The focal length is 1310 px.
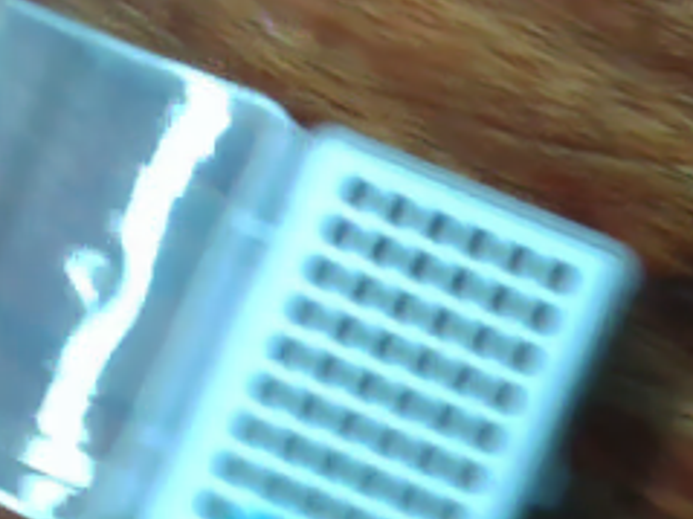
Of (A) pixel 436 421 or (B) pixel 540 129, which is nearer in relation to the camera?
(A) pixel 436 421

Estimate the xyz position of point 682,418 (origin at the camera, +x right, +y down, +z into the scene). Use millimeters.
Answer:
(95, 45, 362)

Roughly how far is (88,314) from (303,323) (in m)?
0.09

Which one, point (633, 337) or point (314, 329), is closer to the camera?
point (314, 329)

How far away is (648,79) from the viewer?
1.194 feet

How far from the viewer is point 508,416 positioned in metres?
0.31

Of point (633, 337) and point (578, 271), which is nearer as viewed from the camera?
point (578, 271)

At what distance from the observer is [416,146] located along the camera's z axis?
37.0 centimetres

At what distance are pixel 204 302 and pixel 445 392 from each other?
8.9 cm

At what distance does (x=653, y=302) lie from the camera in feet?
1.19

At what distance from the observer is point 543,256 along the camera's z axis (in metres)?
0.31

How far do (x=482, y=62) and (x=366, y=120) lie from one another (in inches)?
1.44

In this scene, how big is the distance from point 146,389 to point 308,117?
0.09m

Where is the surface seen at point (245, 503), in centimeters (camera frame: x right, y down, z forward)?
(-2.4, 5.9, 31.7)

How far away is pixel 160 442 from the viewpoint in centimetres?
33.3

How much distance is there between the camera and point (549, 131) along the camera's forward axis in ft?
1.20

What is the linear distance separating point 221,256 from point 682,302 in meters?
0.13

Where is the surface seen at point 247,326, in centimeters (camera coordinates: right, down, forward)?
(-2.4, 1.6, 31.7)

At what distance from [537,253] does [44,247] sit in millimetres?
147

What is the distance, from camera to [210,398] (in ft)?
1.05

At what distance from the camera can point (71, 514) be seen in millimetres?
375
